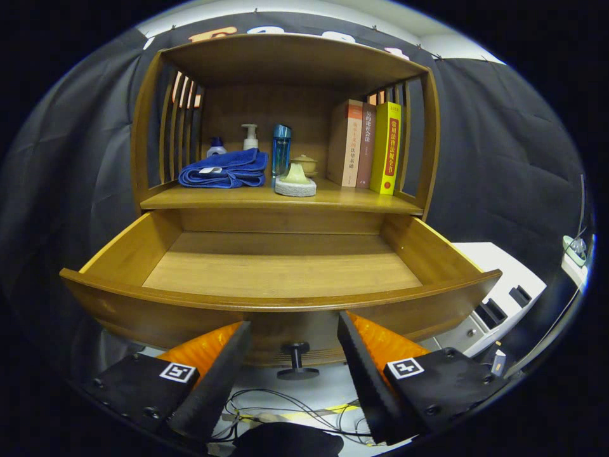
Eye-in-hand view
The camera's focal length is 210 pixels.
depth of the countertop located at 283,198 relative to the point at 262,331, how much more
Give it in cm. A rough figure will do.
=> 21 cm
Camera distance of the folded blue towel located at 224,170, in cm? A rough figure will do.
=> 40 cm
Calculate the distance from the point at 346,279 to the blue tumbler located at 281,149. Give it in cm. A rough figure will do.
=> 46 cm
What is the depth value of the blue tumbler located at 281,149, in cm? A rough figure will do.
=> 58 cm
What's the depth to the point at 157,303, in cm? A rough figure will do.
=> 12 cm
